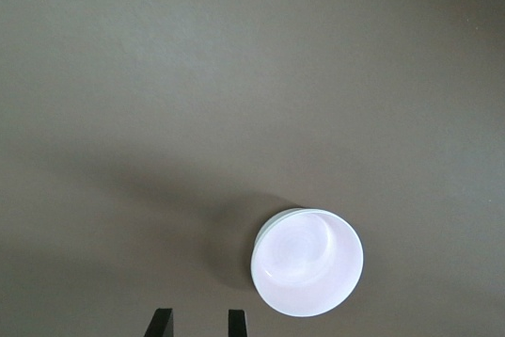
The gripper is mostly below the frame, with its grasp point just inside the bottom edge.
State whether the white bowl at (307, 258) appears left or right of the gripper. Format: JSON
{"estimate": "right"}

how far is the white bowl at (307, 258) in front of gripper along the direction its pointing
[meters] Format: JSON
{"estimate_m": 0.253}

